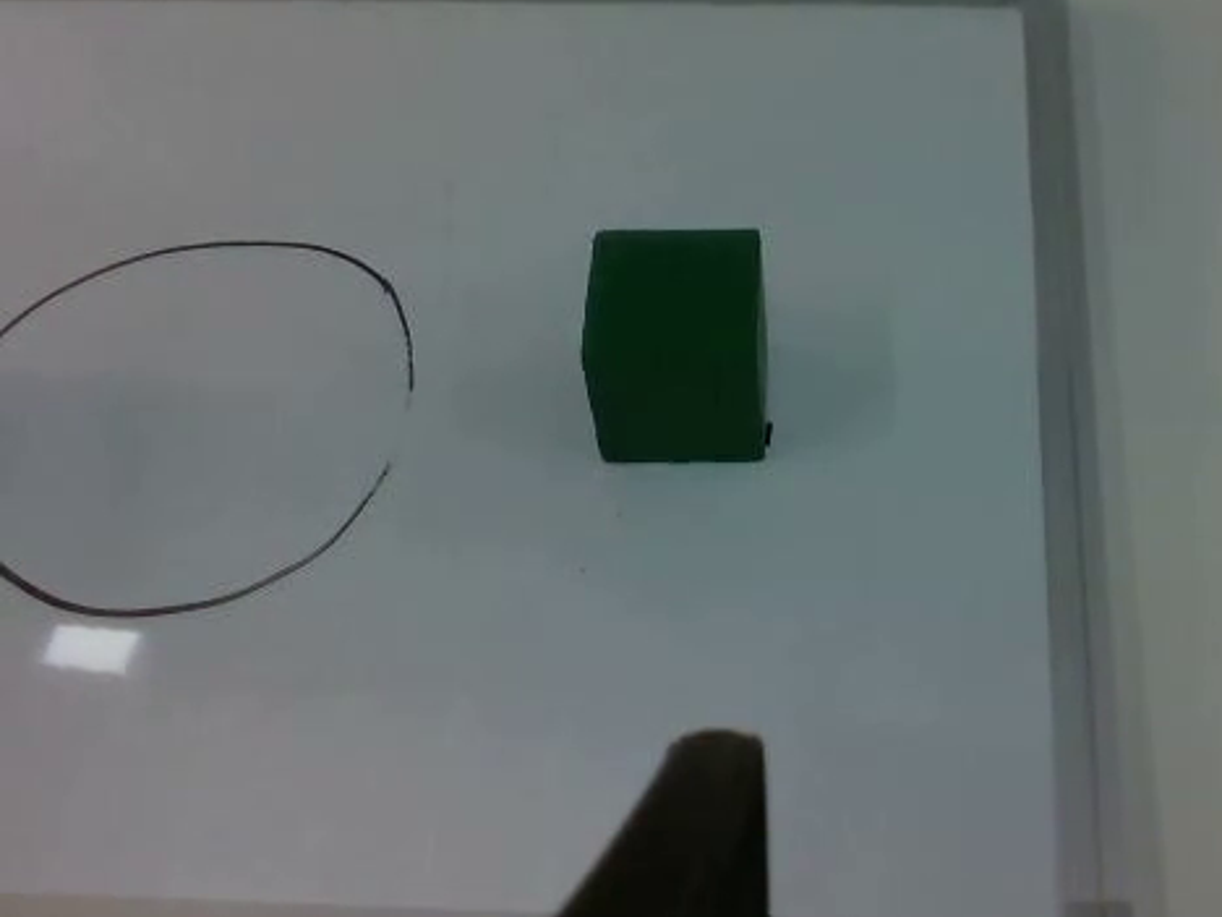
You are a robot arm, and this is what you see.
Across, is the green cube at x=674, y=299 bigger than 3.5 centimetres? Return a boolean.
True

